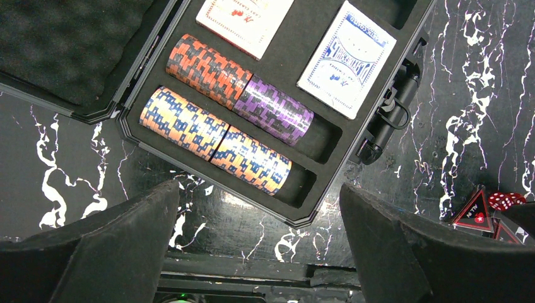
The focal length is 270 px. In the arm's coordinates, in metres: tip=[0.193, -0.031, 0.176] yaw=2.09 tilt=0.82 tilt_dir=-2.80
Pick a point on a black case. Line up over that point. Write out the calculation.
Black case: pixel (138, 75)
Going straight down, the gripper lands at: (240, 166)
Gap right in the image ≈ -0.087 m
Gap up in the image ≈ 0.079 m
Image right, in the arm's axes = (cos(yaw), sin(yaw)) = (cos(2.09), sin(2.09)) = (-0.496, 0.868)
Image up, in the arm's axes = (-sin(yaw), cos(yaw)) = (-0.868, -0.496)
Move = gap right × image right + gap up × image up = -0.087 × (-0.496, 0.868) + 0.079 × (-0.868, -0.496) = (-0.025, -0.115) m
Goal = tip + move = (0.193, -0.031) + (-0.025, -0.115) = (0.168, -0.146) m
Distance to move = √((-0.025)² + (-0.115)²) = 0.118 m
Lined up before moving (within 0.02 m)? 0.118 ≥ 0.02, so no
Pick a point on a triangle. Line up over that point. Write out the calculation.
Triangle: pixel (472, 218)
Going straight down, the gripper lands at: (240, 166)
Gap right in the image ≈ 0.320 m
Gap up in the image ≈ -0.085 m
Image right, in the arm's axes = (cos(yaw), sin(yaw)) = (cos(2.09), sin(2.09)) = (-0.496, 0.868)
Image up, in the arm's axes = (-sin(yaw), cos(yaw)) = (-0.868, -0.496)
Move = gap right × image right + gap up × image up = 0.320 × (-0.496, 0.868) + (-0.085) × (-0.868, -0.496) = (-0.085, 0.320) m
Goal = tip + move = (0.193, -0.031) + (-0.085, 0.320) = (0.108, 0.289) m
Distance to move = √((-0.085)² + 0.320²) = 0.331 m
Lined up before moving (within 0.02 m)? 0.331 ≥ 0.02, so no
